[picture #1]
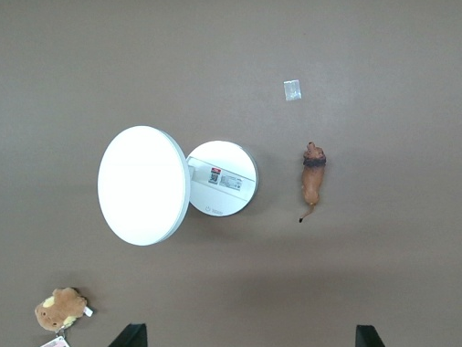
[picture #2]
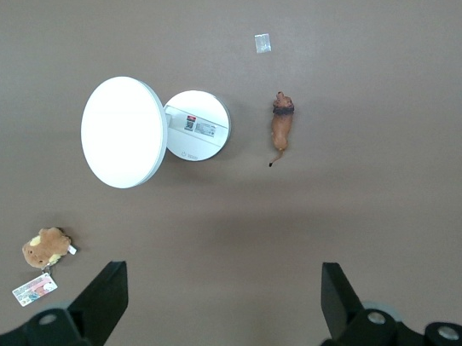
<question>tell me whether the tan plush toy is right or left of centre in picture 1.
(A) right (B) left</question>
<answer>(B)</answer>
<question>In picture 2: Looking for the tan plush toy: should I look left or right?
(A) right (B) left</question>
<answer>(B)</answer>
